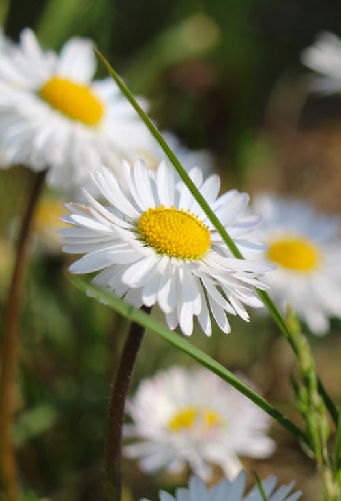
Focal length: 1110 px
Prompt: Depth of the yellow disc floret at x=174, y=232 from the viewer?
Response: 13.4cm.

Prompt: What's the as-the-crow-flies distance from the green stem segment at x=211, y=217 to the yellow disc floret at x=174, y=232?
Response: 0.7cm.

